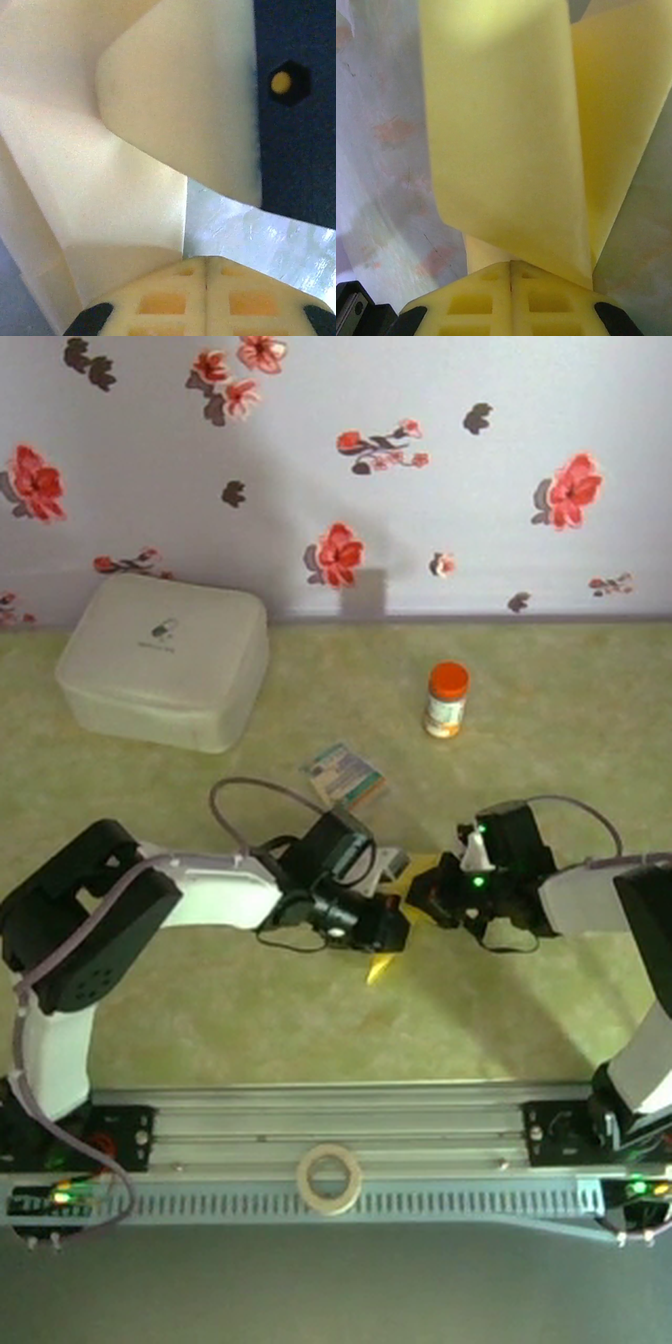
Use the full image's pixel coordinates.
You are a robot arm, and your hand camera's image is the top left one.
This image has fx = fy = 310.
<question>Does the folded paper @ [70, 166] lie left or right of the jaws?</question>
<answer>left</answer>
